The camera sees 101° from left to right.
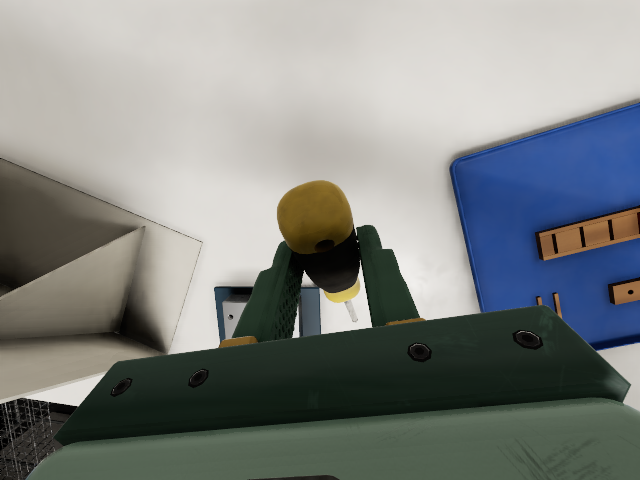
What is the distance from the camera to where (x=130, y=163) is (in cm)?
35.9

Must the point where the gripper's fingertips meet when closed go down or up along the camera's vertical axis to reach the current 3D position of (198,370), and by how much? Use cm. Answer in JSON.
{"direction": "down", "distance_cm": 2.7}

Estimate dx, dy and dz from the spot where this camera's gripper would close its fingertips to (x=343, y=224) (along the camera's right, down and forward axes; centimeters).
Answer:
(0.4, -1.1, -4.7)

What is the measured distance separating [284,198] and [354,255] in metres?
0.045

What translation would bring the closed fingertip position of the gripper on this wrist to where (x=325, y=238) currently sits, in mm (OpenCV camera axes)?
(-3, -5, -47)

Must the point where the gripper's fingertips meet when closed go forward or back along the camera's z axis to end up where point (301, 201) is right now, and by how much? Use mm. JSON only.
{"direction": "back", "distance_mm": 45}

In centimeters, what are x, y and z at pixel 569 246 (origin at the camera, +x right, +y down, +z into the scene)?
(29.6, 0.8, 31.4)

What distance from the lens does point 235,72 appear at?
1.065 ft

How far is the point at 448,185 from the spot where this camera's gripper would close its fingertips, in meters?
0.242

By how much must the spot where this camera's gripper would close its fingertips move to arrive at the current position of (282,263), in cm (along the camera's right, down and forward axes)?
(-2.3, 0.7, -2.5)

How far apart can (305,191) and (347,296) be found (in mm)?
91

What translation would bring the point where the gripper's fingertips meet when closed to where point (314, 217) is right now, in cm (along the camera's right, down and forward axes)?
(-0.7, -1.3, -5.0)

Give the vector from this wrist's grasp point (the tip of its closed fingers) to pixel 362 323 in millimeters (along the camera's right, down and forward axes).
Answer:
(54, 112, 217)

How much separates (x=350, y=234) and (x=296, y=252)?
25mm

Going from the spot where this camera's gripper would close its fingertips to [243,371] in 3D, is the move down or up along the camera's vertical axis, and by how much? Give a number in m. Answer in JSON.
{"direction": "down", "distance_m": 0.026}

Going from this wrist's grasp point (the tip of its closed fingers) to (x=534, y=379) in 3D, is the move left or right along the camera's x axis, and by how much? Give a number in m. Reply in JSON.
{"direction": "right", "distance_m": 0.032}

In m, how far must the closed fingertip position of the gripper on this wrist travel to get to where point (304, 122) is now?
0.232

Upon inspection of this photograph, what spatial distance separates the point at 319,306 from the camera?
1.192 feet

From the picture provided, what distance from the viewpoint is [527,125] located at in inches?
12.02

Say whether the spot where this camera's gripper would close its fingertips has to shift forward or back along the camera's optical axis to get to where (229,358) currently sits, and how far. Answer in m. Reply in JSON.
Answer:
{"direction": "back", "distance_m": 0.087}
